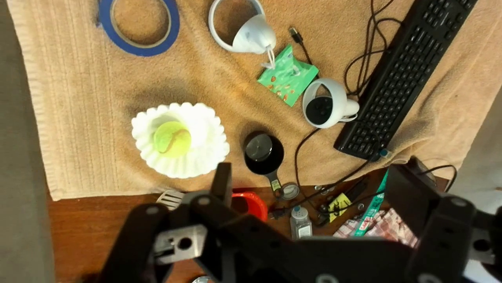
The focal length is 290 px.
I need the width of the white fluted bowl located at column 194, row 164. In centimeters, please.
14.6 centimeters wide.
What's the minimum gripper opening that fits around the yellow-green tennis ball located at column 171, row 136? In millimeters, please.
60 millimeters
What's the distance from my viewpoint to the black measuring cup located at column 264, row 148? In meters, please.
It's roughly 0.597 meters from the lens.
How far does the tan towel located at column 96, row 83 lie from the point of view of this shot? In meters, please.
Around 0.457 meters.
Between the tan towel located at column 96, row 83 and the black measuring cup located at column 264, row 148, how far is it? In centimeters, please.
Best guess: 32.3 centimeters.
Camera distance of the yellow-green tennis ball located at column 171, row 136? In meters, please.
Its depth is about 0.473 meters.
